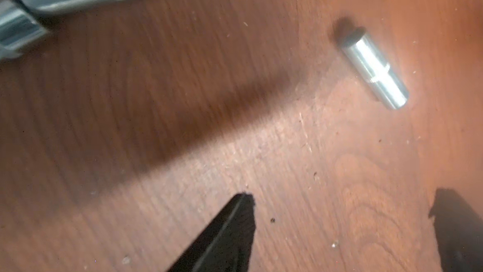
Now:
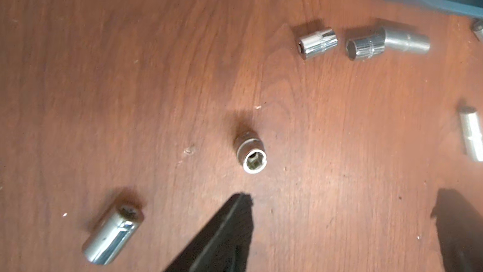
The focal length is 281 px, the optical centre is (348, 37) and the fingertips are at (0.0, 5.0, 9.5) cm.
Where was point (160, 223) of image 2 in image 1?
out of view
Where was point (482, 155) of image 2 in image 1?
[401, 96]
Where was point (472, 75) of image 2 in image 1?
out of view
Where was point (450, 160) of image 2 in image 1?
[355, 123]
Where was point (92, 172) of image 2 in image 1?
out of view
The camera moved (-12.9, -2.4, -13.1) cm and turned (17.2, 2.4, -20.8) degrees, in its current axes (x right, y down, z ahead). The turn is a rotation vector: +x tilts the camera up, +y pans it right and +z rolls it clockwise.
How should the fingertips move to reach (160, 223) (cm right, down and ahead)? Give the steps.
Match in image 1: out of view, so can't triangulate
Depth ≈ 16.3 cm
Right of the camera ≈ -10.9 cm
Down from the camera ≈ 10.2 cm
Offset = (right, down, depth) - fingertips = (-10.9, 10.2, 16.3) - (0.0, 5.0, 9.5) = (-10.9, 5.2, 6.8) cm
Between the fingers? no
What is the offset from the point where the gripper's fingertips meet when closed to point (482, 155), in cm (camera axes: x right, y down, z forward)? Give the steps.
Match in image 1: (401, 96)
Lens distortion: small
Without the rotation = (401, 96) rotated by (-17.2, -2.4, 20.8) degrees = (351, 206)
Shift in x = 351 - 482 = -131 px
Pixels from centre = 351 - 348 = 3 px
Depth = (focal length · move right - pixels from centre · move ahead) / shift = (281 · (-12.9) - 3 · (-13.1)) / (-131) = (-3624.9 - (-39.3)) / (-131) = -3585.6 / (-131) = 27.4 cm
Right of the camera ≈ 13.1 cm
Down from the camera ≈ 10.8 cm
Offset = (right, down, depth) - fingertips = (13.1, 10.8, 27.4) - (0.0, 5.0, 9.5) = (13.1, 5.8, 17.9) cm
Between the fingers? no
